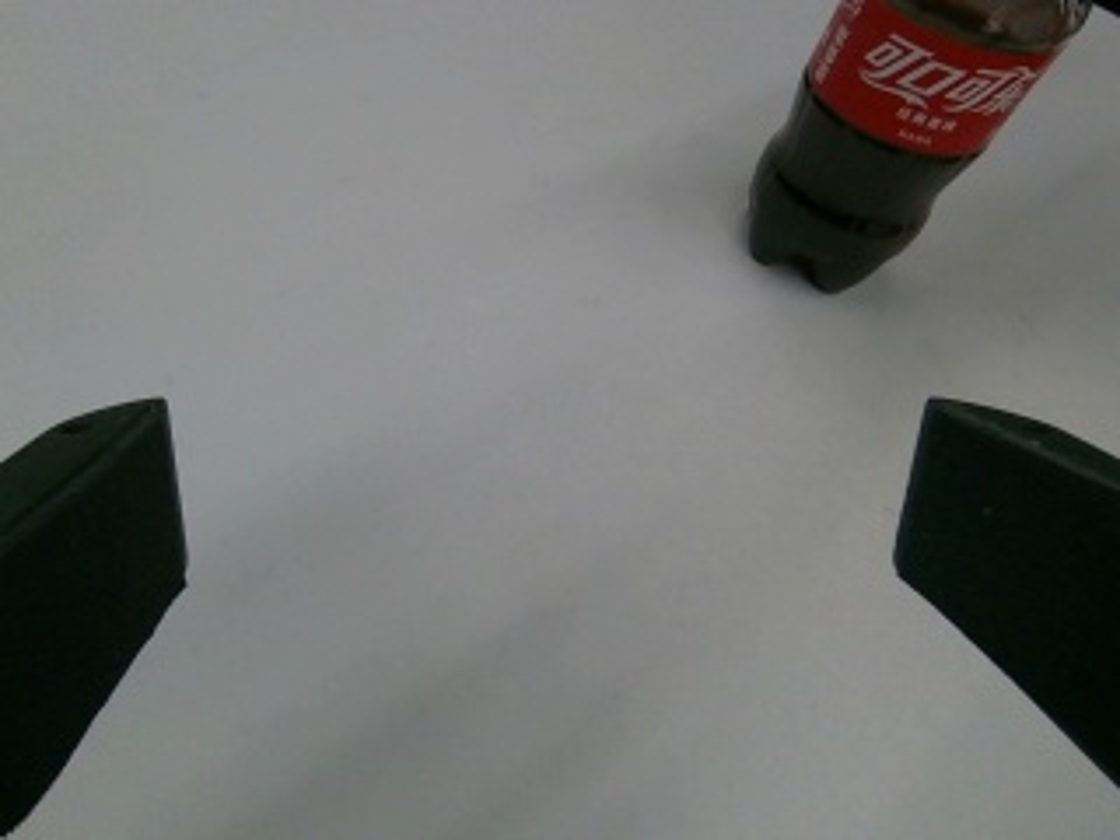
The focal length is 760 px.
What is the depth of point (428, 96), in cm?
31.6
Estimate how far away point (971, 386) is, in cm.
27.0
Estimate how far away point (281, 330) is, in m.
0.244
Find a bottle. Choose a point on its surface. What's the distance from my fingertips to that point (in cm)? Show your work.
Where the fingertips would meet: pixel (558, 433), depth ≈ 11.2 cm
Bottle: pixel (925, 68), depth ≈ 22.0 cm
Ahead = object depth - fingertip depth = 22.0 - 11.2 = 10.8 cm
Right of the fingertips ≈ 11.7 cm
Down from the fingertips ≈ -10.5 cm
Total distance = √(ahead² + right² + down²) = √(10.8² + 11.7² + (-10.5)²) = 19.1 cm
